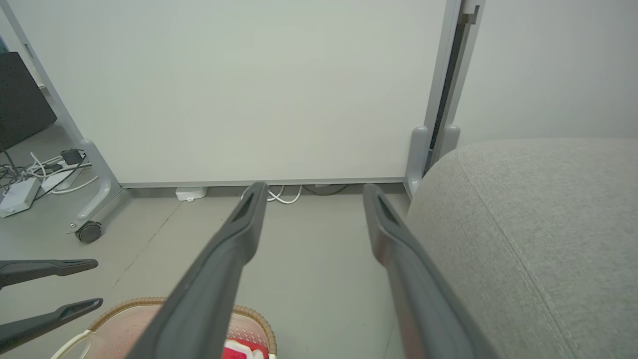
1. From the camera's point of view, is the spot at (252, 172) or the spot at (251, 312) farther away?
Looks like the spot at (252, 172).
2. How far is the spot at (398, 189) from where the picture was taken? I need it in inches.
Roughly 31.6 inches.
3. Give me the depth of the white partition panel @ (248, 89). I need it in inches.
23.4 inches or so.
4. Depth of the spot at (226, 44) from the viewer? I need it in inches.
Its depth is about 21.2 inches.
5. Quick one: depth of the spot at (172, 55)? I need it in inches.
About 21.9 inches.
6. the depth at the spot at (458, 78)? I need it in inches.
21.9 inches, roughly.
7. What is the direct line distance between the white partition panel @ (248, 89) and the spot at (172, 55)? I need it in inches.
Close to 7.3 inches.
